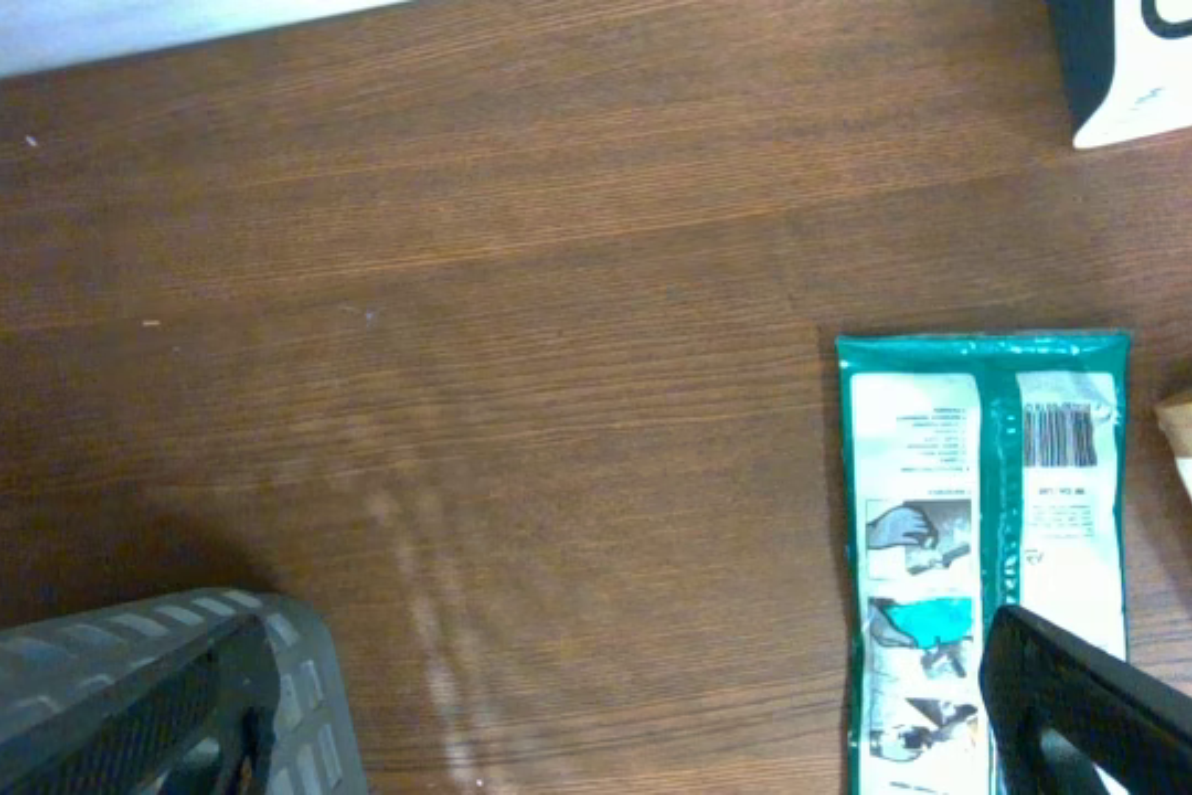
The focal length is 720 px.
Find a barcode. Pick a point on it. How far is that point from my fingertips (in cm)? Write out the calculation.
Where the fingertips would meet: pixel (627, 653), depth ≈ 9.5 cm
Barcode: pixel (1060, 444), depth ≈ 34.6 cm
Forward = object depth − fingertip depth = 34.6 − 9.5 = 25.1 cm
Right of the fingertips ≈ 20.8 cm
Down from the fingertips ≈ -1.2 cm
Distance = √(forward² + right² + down²) = √(25.1² + 20.8² + (-1.2)²) = 32.6 cm
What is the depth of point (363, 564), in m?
0.39
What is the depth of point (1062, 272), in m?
0.36
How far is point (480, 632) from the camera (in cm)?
37.9
